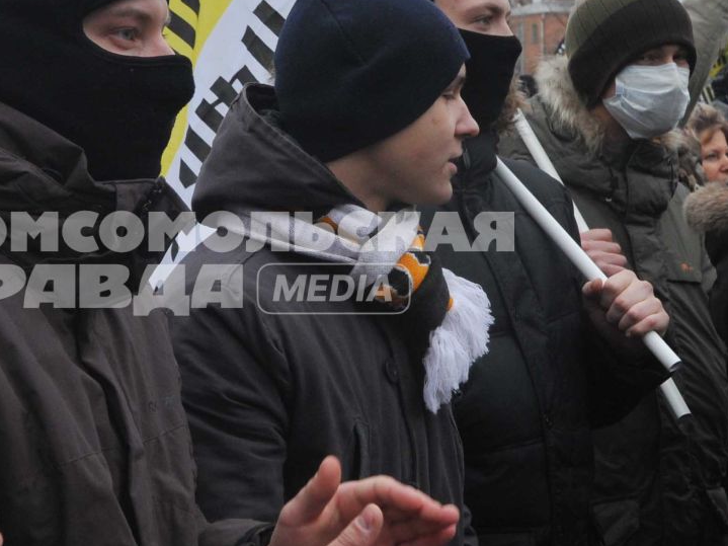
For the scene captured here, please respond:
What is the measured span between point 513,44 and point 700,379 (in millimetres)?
1288

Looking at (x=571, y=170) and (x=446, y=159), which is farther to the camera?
(x=571, y=170)

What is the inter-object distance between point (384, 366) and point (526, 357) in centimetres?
71

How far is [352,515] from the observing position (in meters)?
2.02

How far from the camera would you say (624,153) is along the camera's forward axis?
181 inches

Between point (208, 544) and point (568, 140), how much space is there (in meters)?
2.70

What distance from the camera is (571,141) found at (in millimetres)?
4590

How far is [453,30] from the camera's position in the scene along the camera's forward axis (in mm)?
3044

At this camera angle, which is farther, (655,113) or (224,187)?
(655,113)

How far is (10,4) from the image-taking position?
1976 millimetres

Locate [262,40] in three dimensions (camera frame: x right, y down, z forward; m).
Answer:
(-0.30, -0.68, 4.13)

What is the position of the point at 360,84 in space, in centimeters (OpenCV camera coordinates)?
(-1, -38, 289)

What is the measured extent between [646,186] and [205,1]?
148 centimetres

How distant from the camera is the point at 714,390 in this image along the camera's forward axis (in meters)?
4.49

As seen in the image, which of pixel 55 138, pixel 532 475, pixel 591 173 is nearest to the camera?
pixel 55 138

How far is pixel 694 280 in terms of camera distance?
181 inches

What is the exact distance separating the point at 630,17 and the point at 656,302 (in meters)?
1.46

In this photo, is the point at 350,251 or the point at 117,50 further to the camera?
the point at 350,251

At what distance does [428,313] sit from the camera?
2.72 metres

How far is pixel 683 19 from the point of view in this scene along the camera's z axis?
15.2 ft

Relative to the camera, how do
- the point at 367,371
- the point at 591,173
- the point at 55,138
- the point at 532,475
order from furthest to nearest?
the point at 591,173, the point at 532,475, the point at 367,371, the point at 55,138

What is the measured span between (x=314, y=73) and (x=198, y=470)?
0.89m

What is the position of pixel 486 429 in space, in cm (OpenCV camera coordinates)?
(27, 35, 327)
